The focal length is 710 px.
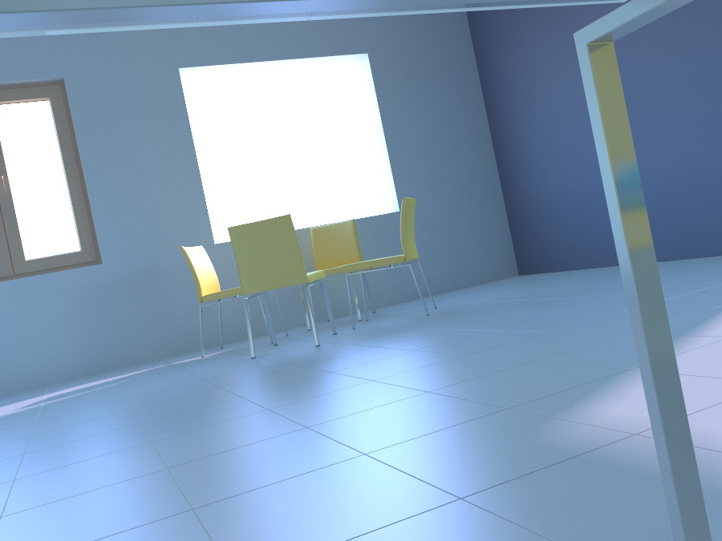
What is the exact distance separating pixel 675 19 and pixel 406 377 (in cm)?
306

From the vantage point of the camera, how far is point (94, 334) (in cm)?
471

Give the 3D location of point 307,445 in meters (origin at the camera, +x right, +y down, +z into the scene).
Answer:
(-0.12, 0.40, 1.62)

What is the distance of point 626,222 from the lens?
64cm

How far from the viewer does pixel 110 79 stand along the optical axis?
485cm

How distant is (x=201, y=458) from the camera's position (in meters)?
1.70

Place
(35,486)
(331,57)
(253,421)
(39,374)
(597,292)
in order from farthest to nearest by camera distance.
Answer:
(331,57) → (39,374) → (597,292) → (253,421) → (35,486)

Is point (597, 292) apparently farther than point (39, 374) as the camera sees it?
No

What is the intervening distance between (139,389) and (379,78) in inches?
128

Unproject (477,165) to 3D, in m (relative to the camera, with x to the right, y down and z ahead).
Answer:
(0.97, -0.87, 5.90)

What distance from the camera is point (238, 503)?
4.23 feet

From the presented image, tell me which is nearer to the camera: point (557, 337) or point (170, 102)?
point (557, 337)

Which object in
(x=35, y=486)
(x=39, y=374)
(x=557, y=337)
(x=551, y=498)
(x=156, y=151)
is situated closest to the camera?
(x=551, y=498)

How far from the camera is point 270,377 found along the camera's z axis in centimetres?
288

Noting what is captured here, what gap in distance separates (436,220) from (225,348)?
6.63ft

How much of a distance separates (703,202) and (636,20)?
397 centimetres

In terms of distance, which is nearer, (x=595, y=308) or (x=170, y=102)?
(x=595, y=308)

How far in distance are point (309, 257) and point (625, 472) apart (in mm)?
4331

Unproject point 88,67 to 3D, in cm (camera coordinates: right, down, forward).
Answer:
(-183, -137, 480)

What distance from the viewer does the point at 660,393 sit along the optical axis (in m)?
0.64

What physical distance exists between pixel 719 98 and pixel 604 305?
5.70 feet

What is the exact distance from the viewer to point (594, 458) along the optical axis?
1.14m

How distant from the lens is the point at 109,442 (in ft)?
7.07
